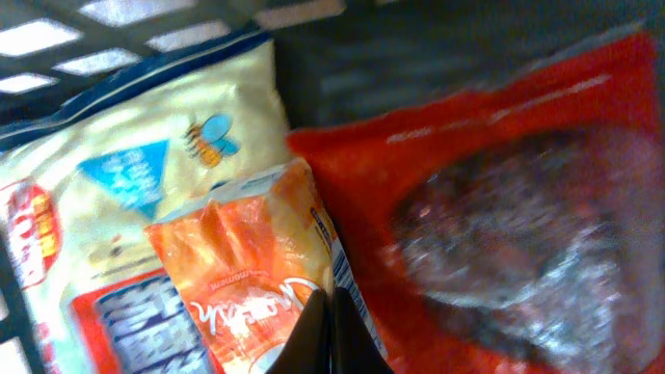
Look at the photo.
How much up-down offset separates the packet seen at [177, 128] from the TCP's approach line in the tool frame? Roughly 40 mm up.
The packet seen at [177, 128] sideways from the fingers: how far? Should be 52 mm left.
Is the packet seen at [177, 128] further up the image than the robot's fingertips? Yes.
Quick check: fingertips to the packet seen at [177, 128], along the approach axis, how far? Still 40 mm.
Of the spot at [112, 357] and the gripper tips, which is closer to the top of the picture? The gripper tips are closer to the top edge than the spot at [112, 357].
